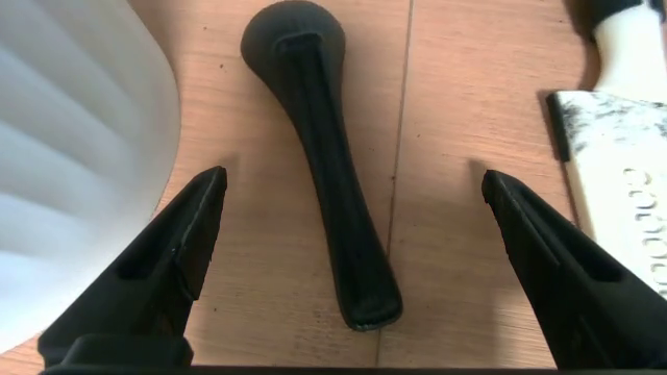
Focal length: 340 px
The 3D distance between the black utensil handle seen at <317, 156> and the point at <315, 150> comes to 0.003 m.
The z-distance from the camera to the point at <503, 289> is 0.125 m.
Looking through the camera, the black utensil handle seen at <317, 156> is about 0.130 m away.
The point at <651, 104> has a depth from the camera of 0.135 m.
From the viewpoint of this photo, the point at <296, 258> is 0.130 m away.
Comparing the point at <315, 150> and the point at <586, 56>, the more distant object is the point at <586, 56>.
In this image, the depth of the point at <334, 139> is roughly 0.131 m.
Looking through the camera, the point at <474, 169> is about 0.139 m away.
